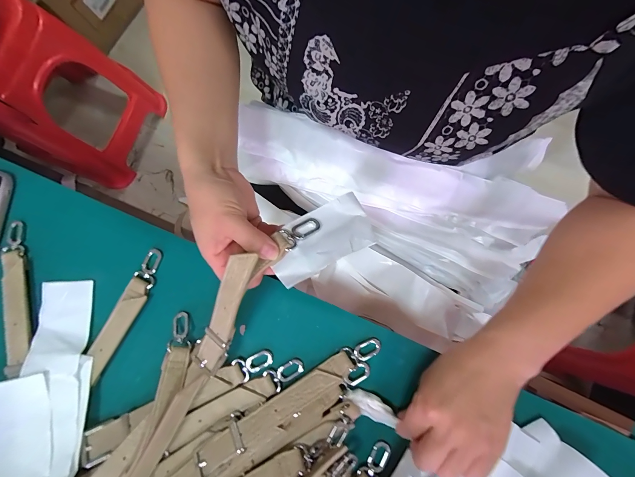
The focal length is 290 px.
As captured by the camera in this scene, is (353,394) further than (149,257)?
No

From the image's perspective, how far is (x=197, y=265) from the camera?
352 mm

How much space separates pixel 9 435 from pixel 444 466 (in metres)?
0.426

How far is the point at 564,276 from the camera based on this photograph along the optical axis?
0.256 metres

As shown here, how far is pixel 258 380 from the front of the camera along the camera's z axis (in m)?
0.312

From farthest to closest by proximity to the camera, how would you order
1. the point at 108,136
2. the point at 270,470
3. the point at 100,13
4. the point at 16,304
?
the point at 108,136 → the point at 100,13 → the point at 16,304 → the point at 270,470

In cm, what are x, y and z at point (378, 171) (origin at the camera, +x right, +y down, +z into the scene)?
(7.2, -7.9, 34.4)

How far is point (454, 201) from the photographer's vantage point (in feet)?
1.174

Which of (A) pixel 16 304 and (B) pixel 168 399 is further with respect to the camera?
(A) pixel 16 304

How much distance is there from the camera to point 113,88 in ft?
4.267

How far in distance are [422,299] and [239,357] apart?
25.6 centimetres

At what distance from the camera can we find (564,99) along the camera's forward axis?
0.589 ft

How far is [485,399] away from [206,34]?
0.423 meters

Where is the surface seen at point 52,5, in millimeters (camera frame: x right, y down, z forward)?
(-860, -758, 946)

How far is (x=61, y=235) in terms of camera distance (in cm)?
36.1

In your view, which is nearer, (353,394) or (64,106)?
(353,394)

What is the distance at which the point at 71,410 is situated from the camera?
0.309 metres

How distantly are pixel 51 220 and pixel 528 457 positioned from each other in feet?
1.953

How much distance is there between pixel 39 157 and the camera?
1.126 m

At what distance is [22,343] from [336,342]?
0.356 meters

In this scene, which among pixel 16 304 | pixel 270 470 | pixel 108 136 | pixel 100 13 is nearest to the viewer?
pixel 270 470

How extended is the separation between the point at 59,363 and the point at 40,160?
124.5 cm

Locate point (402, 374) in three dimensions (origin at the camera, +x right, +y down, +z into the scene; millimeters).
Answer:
(92, 147, 315)
